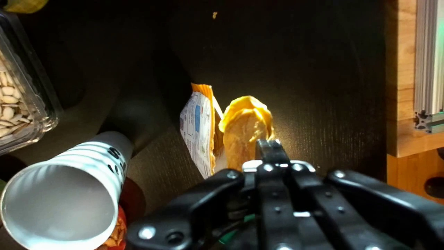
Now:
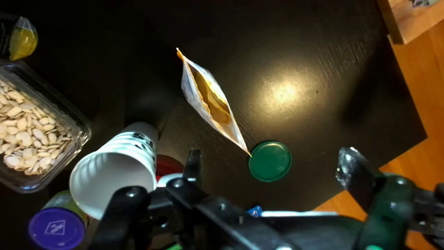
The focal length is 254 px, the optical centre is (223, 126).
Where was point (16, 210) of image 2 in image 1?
out of view
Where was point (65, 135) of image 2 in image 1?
[25, 116]
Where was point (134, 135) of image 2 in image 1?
[109, 150]
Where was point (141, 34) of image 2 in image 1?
[162, 46]
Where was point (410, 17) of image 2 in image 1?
[409, 135]
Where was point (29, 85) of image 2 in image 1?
[10, 44]
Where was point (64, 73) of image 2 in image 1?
[58, 48]
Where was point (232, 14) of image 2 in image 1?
[259, 66]
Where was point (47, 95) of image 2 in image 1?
[26, 63]
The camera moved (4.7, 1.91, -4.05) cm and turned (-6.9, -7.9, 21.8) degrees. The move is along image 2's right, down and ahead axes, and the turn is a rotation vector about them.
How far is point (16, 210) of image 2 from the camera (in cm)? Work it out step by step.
In image 1: out of view, so can't triangulate
Depth ~ 48.4 cm
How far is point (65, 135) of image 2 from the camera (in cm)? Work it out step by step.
In image 1: (25, 116)
Lens distortion: small
Corrected for the turn = (25, 116) rotated by (6.9, 7.9, -21.8) degrees = (80, 150)
Shift in x = 80 - 65 = 15 px
Pixels from centre = 80 - 223 = -143 px
Depth = (focal length * move right - pixels from centre * move ahead) / shift = (254 * 4.7 - (-143) * (-4.05)) / 15 = (1193.8 - 579.15) / 15 = 614.65 / 15 = 41.0 cm
